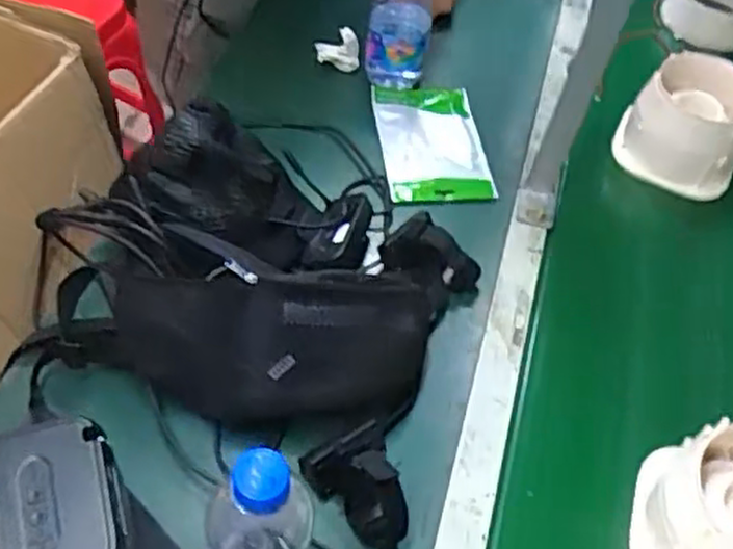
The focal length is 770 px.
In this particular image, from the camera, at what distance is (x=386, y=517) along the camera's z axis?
615 mm

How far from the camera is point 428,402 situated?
27.49 inches

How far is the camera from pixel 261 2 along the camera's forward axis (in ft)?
3.59

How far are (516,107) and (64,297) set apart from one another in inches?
22.72

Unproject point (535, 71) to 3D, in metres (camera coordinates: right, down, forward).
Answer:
(0.214, -0.257, 0.975)

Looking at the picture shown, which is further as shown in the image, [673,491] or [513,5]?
[513,5]

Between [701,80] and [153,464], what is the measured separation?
699mm

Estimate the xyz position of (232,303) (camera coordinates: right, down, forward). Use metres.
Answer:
(-0.108, 0.023, 0.619)

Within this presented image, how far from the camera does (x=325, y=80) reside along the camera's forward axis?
961 millimetres

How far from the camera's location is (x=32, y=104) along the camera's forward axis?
2.206ft

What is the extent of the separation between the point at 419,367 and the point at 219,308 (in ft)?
0.63

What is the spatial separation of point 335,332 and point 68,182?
309 millimetres

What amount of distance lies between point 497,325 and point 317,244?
18.9cm

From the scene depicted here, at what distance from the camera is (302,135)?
2.852 ft

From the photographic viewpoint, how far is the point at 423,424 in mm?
688

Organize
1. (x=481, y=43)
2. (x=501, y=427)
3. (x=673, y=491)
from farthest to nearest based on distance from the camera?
(x=481, y=43) → (x=501, y=427) → (x=673, y=491)

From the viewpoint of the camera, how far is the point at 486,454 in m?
0.67

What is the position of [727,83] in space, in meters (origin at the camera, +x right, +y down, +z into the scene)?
(0.398, -0.211, 0.857)

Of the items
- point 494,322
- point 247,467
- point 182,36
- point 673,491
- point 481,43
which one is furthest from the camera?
point 182,36

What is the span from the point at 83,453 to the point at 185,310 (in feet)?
0.54

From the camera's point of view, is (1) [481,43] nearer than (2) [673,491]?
No

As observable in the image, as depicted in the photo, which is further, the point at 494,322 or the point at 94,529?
the point at 494,322

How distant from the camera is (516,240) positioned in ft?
2.66
